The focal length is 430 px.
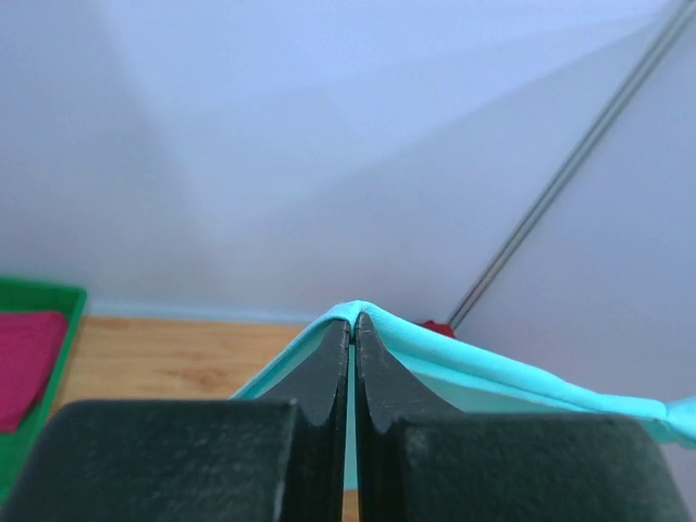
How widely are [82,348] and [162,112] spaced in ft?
1.443

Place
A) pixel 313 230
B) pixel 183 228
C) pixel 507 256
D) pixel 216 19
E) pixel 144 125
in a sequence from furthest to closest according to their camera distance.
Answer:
pixel 507 256 → pixel 313 230 → pixel 183 228 → pixel 144 125 → pixel 216 19

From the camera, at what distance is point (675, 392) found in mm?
772

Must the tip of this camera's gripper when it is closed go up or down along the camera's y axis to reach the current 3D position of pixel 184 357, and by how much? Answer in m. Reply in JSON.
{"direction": "down", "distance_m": 0.161}

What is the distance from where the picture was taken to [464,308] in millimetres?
1224

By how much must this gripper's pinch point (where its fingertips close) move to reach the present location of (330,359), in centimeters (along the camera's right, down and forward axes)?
(-0.5, 0.2, -5.0)

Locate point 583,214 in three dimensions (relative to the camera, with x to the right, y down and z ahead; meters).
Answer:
(0.515, -0.112, 0.952)

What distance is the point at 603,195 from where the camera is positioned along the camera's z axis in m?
0.917

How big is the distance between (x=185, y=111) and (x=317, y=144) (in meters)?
0.225

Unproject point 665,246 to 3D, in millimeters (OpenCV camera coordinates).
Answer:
(594, -34, 804)

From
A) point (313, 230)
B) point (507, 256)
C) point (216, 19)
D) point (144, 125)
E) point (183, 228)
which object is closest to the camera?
point (216, 19)

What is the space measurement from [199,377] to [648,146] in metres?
0.992

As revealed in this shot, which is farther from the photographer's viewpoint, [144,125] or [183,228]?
[183,228]

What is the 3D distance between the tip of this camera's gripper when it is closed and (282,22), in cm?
61.1

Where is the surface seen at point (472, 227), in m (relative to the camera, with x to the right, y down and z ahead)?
(0.288, -0.089, 1.042)

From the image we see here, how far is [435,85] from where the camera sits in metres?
0.758

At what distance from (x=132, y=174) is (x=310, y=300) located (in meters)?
0.479

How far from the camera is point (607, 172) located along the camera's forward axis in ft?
2.986

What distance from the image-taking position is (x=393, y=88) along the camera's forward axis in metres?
0.740

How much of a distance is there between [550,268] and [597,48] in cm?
47.2

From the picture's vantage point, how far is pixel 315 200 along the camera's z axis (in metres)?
0.843

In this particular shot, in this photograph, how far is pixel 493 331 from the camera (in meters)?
1.143

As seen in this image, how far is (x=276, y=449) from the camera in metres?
0.031

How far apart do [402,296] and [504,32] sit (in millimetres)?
644

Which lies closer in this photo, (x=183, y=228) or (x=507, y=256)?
(x=183, y=228)

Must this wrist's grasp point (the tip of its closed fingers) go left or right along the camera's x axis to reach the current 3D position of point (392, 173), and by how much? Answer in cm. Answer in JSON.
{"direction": "right", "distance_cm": 7.5}

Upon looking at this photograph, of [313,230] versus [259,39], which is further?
[313,230]
